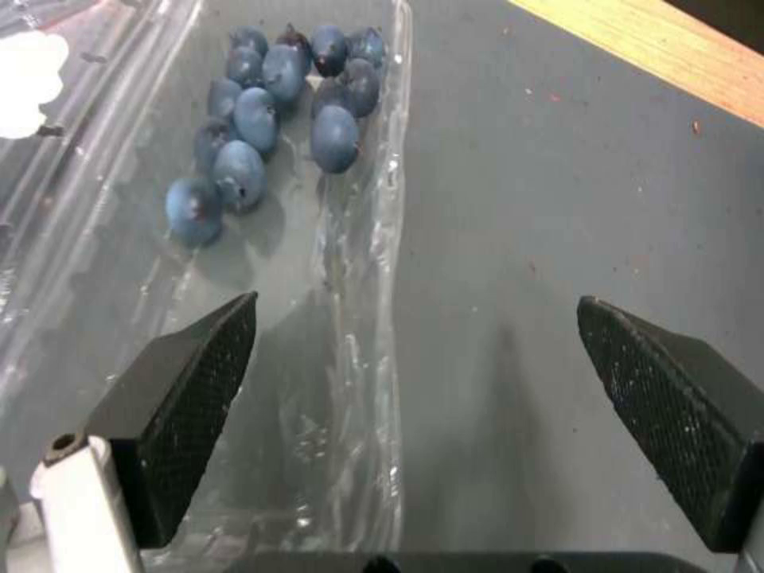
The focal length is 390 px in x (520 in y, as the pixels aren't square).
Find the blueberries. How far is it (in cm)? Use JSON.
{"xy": [270, 111], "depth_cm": 16.7}
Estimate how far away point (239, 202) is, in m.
0.16
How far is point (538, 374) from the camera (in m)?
0.15
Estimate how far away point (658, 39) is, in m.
0.29
